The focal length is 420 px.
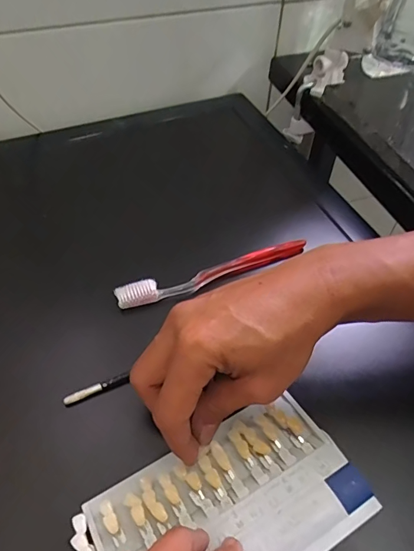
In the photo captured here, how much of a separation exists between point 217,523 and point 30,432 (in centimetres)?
29.4

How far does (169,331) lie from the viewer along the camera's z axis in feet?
0.89

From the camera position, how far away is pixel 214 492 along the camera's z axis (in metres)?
0.28

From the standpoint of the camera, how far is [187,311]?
0.27 m

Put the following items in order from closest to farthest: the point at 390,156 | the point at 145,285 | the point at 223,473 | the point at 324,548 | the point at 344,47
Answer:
the point at 324,548 → the point at 223,473 → the point at 145,285 → the point at 390,156 → the point at 344,47

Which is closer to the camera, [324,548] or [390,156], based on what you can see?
[324,548]

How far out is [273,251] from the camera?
40.6 cm

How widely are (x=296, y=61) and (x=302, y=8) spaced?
6.8 centimetres

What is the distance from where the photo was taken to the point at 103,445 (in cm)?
49.5

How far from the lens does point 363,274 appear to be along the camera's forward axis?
25.9 centimetres

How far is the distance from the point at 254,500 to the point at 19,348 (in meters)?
0.34

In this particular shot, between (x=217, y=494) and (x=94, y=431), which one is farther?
(x=94, y=431)

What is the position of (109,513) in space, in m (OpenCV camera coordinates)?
(-0.062, 0.151, 0.269)

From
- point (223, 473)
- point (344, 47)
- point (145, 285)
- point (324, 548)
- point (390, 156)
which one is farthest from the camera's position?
point (344, 47)

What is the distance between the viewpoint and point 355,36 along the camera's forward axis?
0.46m

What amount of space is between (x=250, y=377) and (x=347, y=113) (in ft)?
1.13

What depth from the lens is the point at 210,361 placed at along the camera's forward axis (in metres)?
0.25

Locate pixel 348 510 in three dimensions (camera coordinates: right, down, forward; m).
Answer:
(0.090, 0.150, 0.270)

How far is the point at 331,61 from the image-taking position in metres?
0.49

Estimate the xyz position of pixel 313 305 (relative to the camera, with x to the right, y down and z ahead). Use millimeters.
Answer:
(64, 18, 257)

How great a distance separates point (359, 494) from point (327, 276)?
0.473 ft

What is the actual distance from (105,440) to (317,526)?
30.3cm
